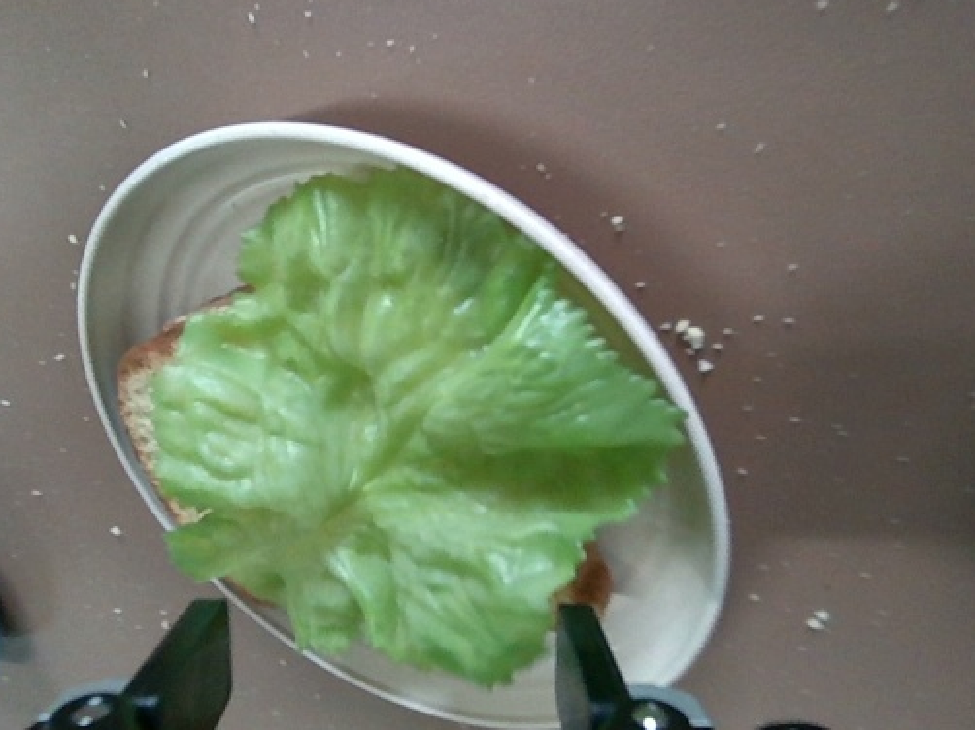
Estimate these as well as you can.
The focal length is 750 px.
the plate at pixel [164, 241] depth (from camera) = 210mm
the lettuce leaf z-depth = 173mm
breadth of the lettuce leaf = 111mm
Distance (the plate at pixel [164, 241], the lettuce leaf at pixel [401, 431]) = 93mm
